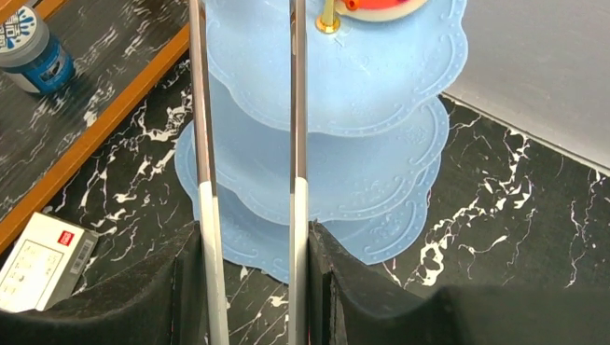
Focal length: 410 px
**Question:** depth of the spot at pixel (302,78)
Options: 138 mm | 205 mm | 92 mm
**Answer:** 138 mm

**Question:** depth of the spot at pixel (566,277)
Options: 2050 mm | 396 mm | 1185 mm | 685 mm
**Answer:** 396 mm

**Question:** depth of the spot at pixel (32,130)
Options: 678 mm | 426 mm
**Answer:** 426 mm

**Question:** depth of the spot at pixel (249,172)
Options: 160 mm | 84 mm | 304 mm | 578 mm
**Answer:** 304 mm

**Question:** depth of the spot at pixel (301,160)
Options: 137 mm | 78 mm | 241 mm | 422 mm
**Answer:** 137 mm

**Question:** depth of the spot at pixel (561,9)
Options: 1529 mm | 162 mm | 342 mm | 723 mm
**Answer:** 342 mm

